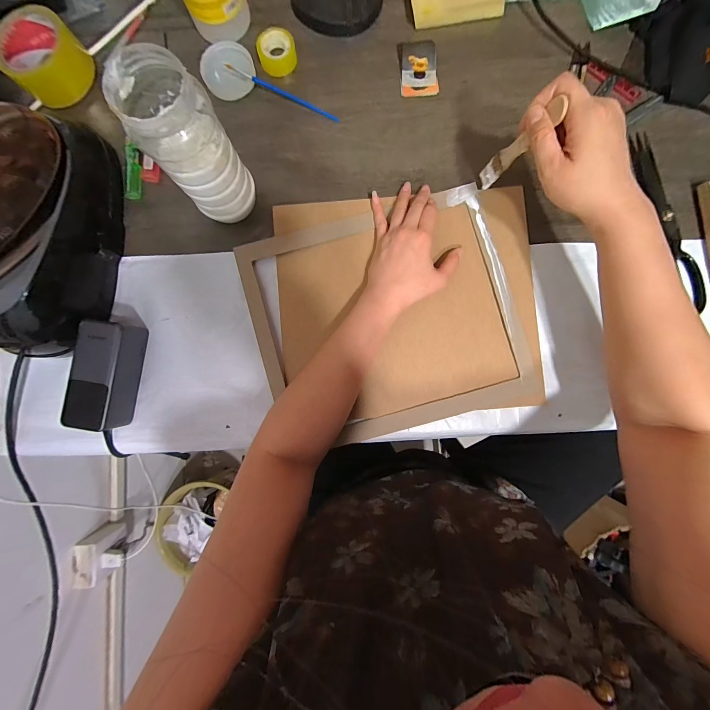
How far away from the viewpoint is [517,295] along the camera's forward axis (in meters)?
0.396

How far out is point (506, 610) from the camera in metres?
0.205

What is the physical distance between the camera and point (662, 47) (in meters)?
0.401

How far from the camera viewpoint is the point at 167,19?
42.1 centimetres

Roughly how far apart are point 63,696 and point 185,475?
485mm

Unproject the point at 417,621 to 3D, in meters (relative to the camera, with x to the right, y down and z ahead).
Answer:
(0.042, 0.177, 0.200)

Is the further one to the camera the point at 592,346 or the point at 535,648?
the point at 592,346

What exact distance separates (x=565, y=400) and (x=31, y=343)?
2.222 feet

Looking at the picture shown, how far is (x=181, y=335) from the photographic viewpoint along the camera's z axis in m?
0.396

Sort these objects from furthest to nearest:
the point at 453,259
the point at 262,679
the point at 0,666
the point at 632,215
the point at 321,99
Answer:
the point at 0,666 → the point at 321,99 → the point at 453,259 → the point at 632,215 → the point at 262,679

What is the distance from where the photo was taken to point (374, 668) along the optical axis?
0.578ft

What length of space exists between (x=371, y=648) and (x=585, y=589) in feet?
0.525

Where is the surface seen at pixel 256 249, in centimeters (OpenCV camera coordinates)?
(-13.1, -14.0, 40.1)

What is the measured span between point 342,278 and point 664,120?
0.485 meters

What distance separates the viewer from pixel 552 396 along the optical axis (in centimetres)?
39.7

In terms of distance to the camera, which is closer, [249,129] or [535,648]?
[535,648]

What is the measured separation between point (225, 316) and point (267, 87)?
1.044 ft

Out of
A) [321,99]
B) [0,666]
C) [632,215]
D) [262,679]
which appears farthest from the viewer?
[0,666]

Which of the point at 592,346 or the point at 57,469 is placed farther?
the point at 57,469

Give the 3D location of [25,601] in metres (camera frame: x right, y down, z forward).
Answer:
(-0.559, 0.418, 0.512)

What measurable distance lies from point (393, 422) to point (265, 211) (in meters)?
0.335

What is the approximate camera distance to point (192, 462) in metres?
1.021

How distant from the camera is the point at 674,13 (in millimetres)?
388
